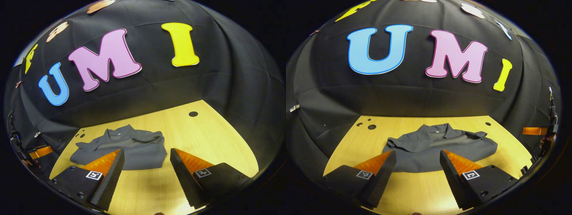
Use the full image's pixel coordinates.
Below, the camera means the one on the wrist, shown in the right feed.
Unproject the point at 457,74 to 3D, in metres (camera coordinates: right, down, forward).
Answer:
(0.159, -0.204, 0.471)

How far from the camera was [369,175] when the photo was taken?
0.185 ft

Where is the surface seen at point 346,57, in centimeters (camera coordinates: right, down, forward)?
(-40.5, -29.7, 27.7)

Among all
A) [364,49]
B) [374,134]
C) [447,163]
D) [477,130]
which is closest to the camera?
[447,163]

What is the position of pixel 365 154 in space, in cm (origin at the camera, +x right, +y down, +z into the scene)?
(-26.3, 22.7, 28.8)

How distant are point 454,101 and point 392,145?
444 mm

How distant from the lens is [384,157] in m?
0.11

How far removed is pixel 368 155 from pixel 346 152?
11.9cm

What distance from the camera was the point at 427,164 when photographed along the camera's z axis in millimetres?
289

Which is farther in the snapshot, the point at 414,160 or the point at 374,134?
the point at 374,134

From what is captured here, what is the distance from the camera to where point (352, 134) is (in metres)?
0.38

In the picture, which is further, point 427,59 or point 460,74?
point 460,74

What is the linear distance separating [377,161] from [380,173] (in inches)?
1.09

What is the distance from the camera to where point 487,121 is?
0.68 metres

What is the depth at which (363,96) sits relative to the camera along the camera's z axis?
1.473 feet

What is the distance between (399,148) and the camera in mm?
356

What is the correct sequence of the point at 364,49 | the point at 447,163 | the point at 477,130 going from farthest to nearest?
the point at 477,130
the point at 364,49
the point at 447,163

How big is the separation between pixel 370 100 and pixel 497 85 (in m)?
0.87

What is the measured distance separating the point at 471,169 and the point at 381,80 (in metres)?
0.51

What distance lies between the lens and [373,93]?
1.492 feet

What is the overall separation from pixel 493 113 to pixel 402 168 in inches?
33.96

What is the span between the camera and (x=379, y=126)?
49.8cm

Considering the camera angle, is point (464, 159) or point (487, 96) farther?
point (487, 96)
